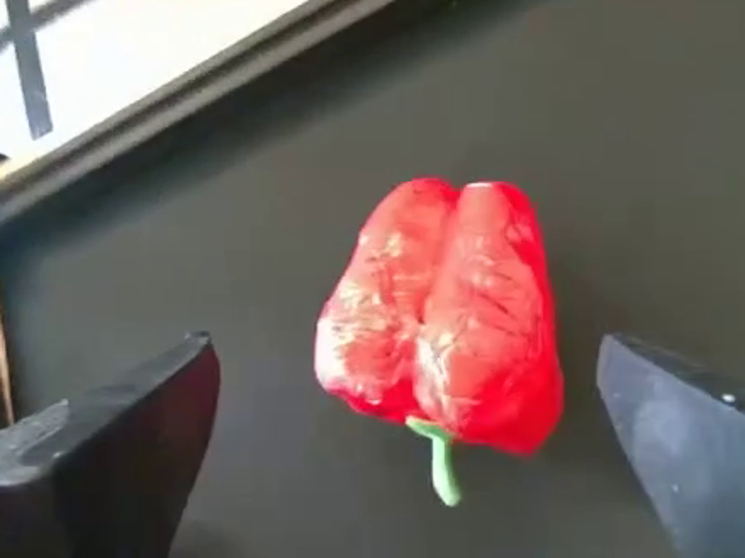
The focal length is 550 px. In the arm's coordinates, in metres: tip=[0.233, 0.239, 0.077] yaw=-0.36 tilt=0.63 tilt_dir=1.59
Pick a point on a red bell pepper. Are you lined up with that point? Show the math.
Red bell pepper: at (435, 360)
Going straight down, the gripper lands at: (427, 362)
Error right in the picture ≈ 0.002 m
Error up in the picture ≈ 0.000 m
Picture right, in the arm's axes = (cos(yaw), sin(yaw)) = (cos(-0.36), sin(-0.36)) = (0.936, -0.352)
Picture up, in the arm's axes = (-sin(yaw), cos(yaw)) = (0.352, 0.936)
Move = error right * picture right + error up * picture up = 0.002 * (0.936, -0.352) + 0.000 * (0.352, 0.936) = (0.002, -0.001) m
New position = tip + move = (0.233, 0.239) + (0.002, -0.001) = (0.235, 0.238) m
Distance to move = sqrt(0.002^2 + (-0.001)^2) = 0.002 m
Lined up (within 0.02 m)? 0.002 < 0.02, so yes
